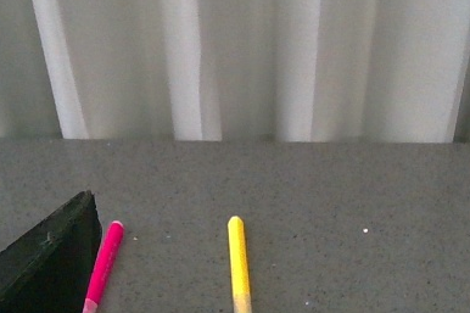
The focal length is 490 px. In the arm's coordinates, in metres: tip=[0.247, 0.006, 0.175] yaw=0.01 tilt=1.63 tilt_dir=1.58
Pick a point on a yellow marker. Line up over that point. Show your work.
Yellow marker: at (240, 275)
Spot straight below the gripper: below the picture
Offset right in the picture ~ -0.025 m
Offset up in the picture ~ 0.238 m
Picture right, in the arm's axes = (cos(yaw), sin(yaw)) = (cos(0.01), sin(0.01)) = (1.000, 0.010)
Picture up, in the arm's axes = (-sin(yaw), cos(yaw)) = (-0.010, 1.000)
Move = offset right * picture right + offset up * picture up = -0.025 * (1.000, 0.010) + 0.238 * (-0.010, 1.000) = (-0.027, 0.238) m
New position = tip + move = (0.247, 0.006) + (-0.027, 0.238) = (0.220, 0.244) m
Distance to move = sqrt((-0.027)**2 + 0.238**2) = 0.240 m
Lined up before moving (within 0.02 m)? 0.240 >= 0.02, so no
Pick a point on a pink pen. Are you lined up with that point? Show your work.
Pink pen: at (105, 267)
Spot straight below the gripper: below the picture
Offset right in the picture ~ -0.150 m
Offset up in the picture ~ 0.253 m
Picture right, in the arm's axes = (cos(yaw), sin(yaw)) = (cos(0.01), sin(0.01)) = (1.000, 0.010)
Picture up, in the arm's axes = (-sin(yaw), cos(yaw)) = (-0.010, 1.000)
Move = offset right * picture right + offset up * picture up = -0.150 * (1.000, 0.010) + 0.253 * (-0.010, 1.000) = (-0.153, 0.252) m
New position = tip + move = (0.247, 0.006) + (-0.153, 0.252) = (0.094, 0.258) m
Distance to move = sqrt((-0.153)**2 + 0.252**2) = 0.295 m
Lined up (within 0.02 m)? 0.295 >= 0.02, so no
